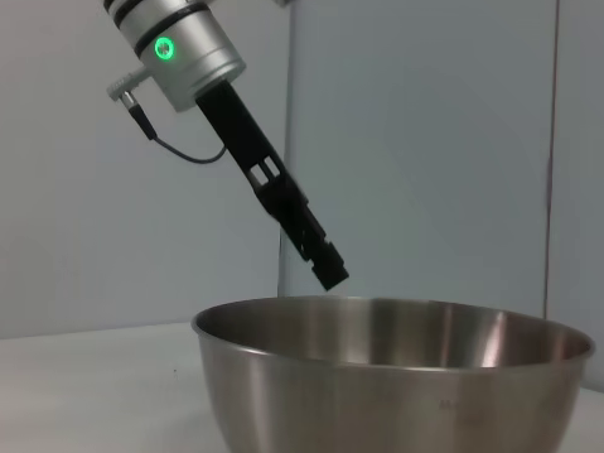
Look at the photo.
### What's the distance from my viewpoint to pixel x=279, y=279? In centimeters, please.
100.7 cm.

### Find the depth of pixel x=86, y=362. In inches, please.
27.9 in.

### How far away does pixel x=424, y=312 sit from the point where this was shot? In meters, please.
0.503 m.

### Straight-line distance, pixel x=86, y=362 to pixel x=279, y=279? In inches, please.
13.7 in.

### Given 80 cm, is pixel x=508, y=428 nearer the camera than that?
Yes.

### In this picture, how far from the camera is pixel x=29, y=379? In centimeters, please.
64.1 cm.

